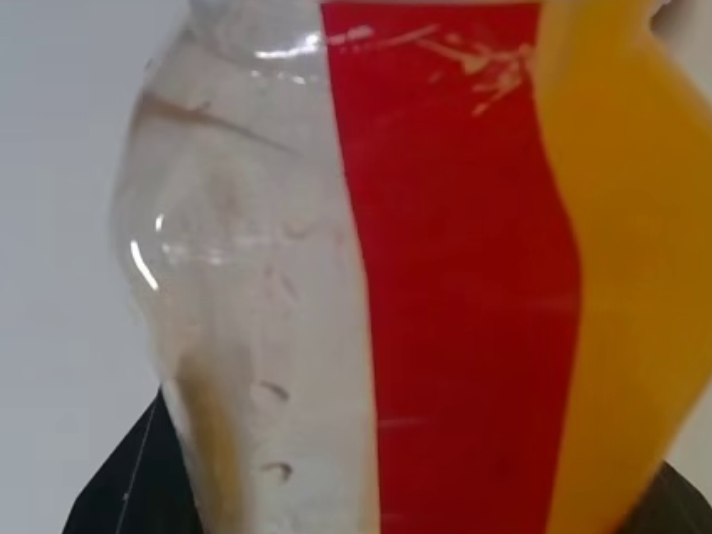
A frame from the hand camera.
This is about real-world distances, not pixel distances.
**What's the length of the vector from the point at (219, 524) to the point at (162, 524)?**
0.007 m

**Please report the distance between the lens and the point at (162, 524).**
0.062 m

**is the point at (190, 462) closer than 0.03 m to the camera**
no

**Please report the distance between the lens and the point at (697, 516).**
0.069 m

